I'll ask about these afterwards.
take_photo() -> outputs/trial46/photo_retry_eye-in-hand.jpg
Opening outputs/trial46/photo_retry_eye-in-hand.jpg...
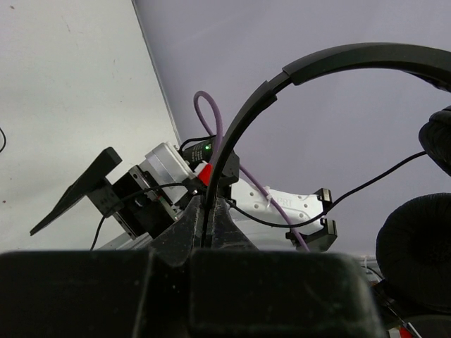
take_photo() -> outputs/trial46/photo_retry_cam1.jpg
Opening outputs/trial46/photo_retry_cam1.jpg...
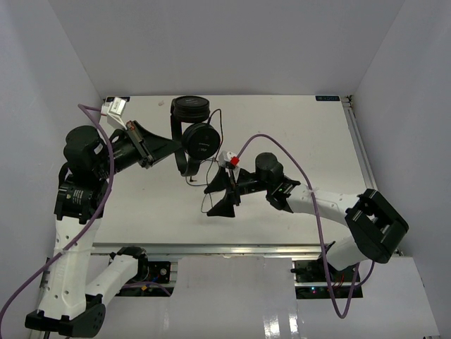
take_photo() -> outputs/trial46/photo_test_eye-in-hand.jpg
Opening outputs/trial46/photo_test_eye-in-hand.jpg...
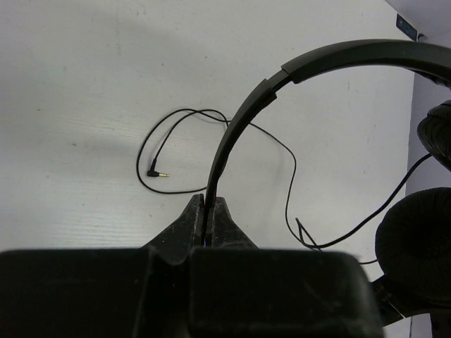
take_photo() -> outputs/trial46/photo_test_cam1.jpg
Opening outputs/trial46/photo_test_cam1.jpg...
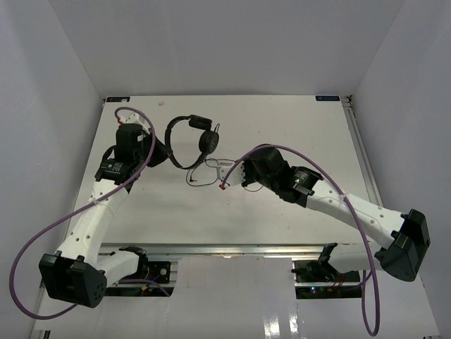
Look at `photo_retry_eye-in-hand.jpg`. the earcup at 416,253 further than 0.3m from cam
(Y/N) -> N
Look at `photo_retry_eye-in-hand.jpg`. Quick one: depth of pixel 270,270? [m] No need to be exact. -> 0.03
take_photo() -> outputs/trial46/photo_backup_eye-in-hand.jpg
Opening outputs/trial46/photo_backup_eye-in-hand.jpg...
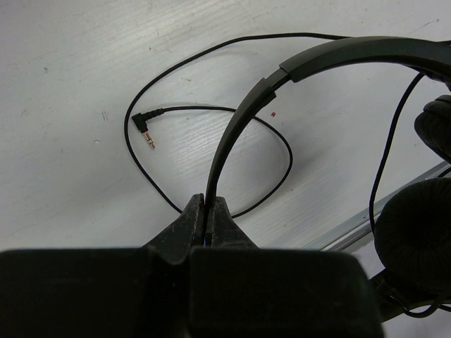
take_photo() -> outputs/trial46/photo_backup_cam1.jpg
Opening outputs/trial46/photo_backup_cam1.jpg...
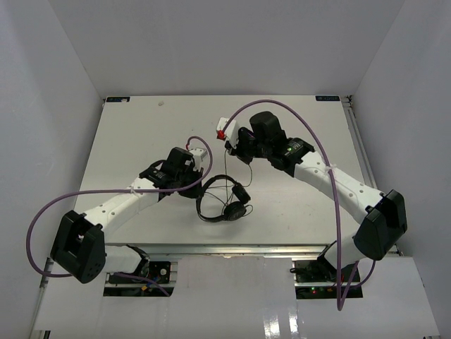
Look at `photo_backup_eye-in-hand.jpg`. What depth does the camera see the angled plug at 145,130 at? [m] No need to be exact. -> 0.21
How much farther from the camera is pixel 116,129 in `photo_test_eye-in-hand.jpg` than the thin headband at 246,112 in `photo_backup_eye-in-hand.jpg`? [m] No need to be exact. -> 0.22
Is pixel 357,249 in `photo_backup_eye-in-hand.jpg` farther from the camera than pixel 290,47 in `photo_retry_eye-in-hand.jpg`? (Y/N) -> N
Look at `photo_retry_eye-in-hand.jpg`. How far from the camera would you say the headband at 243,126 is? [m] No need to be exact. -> 0.11
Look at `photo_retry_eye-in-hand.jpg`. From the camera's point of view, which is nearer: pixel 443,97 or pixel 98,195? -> pixel 98,195
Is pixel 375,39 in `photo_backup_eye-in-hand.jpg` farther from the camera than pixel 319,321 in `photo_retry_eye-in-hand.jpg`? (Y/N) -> Y
